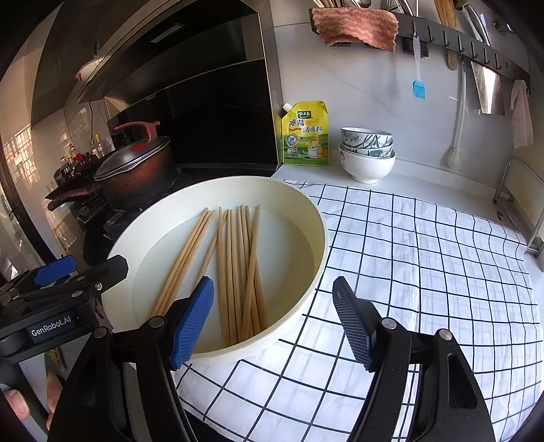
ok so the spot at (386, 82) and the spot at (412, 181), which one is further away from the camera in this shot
The spot at (412, 181)
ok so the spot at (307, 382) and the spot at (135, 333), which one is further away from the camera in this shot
The spot at (307, 382)
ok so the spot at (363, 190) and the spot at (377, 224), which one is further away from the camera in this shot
The spot at (363, 190)
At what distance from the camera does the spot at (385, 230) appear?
Approx. 12.4 in
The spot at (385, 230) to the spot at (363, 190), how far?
Approx. 4.0 in
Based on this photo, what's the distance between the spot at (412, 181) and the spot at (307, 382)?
Approx. 19.9 in
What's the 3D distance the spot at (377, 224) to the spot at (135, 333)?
Approx. 14.1 in
